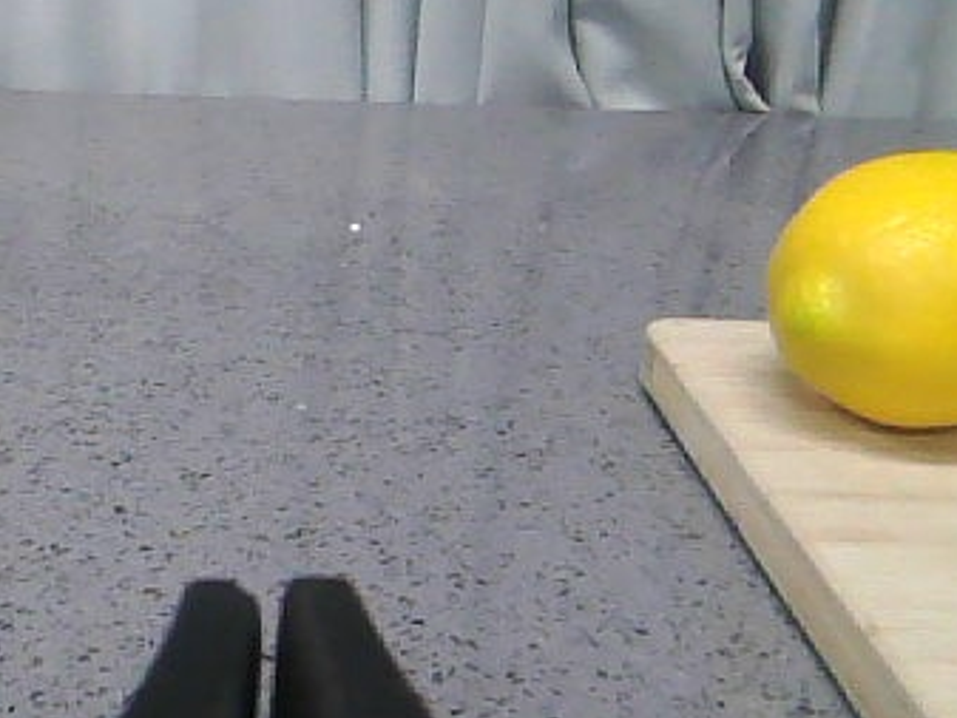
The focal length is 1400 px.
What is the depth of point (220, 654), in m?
0.097
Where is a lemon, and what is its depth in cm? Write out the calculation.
Position in the image: (941, 273)
Endpoints: (938, 151), (938, 424)
Size in the image = 424 − 151 = 273 px
Actual size ≈ 6.5 cm
Distance = focal length × actual size ÷ size in the image = 1400 × 6.5 ÷ 273 = 33.3 cm
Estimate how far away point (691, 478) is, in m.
0.350
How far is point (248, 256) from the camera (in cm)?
49.2
